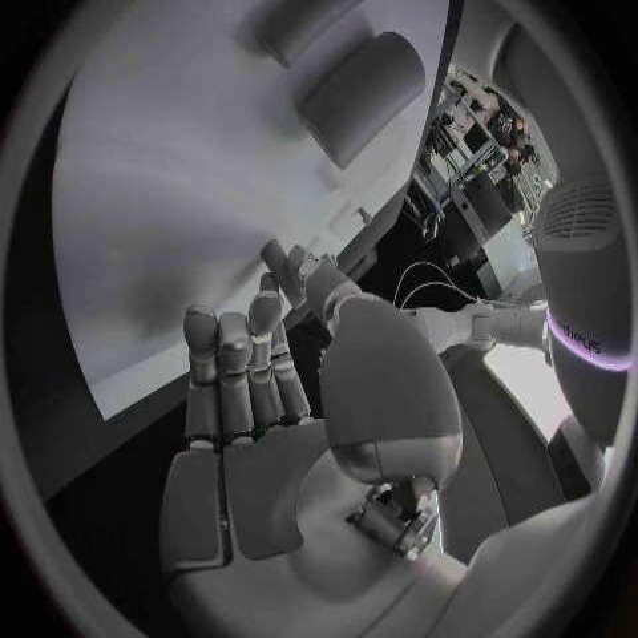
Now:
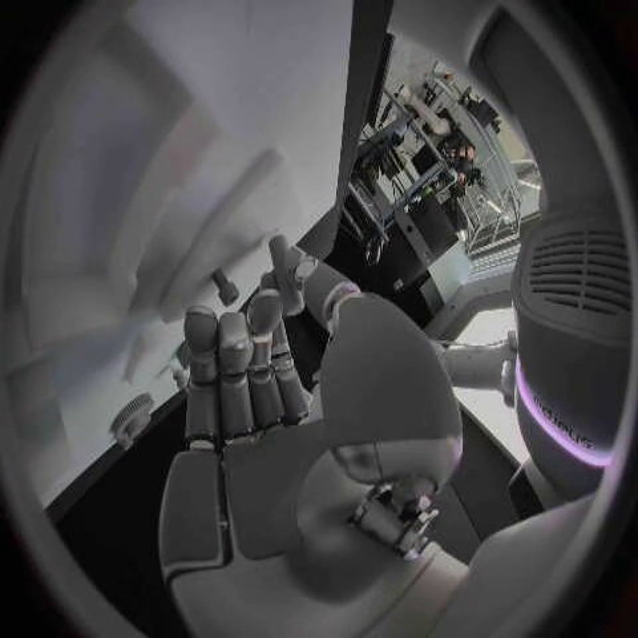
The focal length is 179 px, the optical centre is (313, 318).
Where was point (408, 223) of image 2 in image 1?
[463, 201]
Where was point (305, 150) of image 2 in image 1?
[404, 150]
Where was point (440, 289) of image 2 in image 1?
[497, 272]
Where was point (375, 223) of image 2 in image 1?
[432, 201]
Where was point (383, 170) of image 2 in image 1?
[436, 149]
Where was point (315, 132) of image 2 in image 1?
[409, 141]
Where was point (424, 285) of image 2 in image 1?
[481, 268]
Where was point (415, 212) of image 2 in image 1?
[469, 189]
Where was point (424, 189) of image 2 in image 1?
[477, 167]
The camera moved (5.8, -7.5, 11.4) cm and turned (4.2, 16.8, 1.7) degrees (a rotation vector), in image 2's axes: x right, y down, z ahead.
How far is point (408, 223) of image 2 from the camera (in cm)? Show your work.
In image 1: (463, 201)
Lens distortion: too large to triangulate
Depth by eye: about 90.2 cm
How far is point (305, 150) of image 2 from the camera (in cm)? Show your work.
In image 1: (404, 150)
Lens distortion: too large to triangulate
Depth by eye: about 9.2 cm
